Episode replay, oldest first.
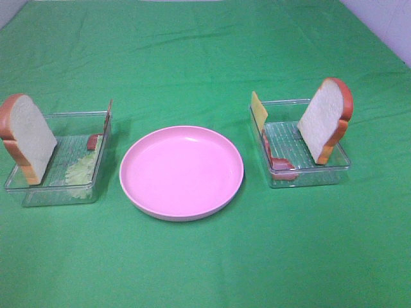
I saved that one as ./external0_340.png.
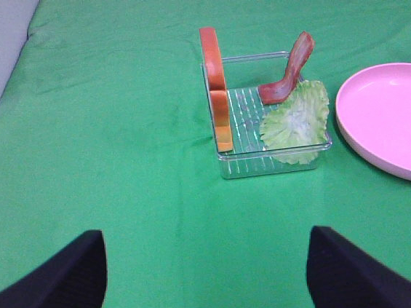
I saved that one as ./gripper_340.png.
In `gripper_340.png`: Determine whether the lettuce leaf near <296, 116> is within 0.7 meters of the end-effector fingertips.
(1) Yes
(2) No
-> (1)
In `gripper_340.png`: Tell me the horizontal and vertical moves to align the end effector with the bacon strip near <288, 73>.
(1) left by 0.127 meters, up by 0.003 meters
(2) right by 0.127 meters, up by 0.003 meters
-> (2)
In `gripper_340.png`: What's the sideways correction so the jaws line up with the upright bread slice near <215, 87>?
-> right by 0.016 meters
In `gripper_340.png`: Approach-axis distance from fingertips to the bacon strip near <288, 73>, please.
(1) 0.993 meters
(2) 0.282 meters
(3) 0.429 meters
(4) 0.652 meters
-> (3)
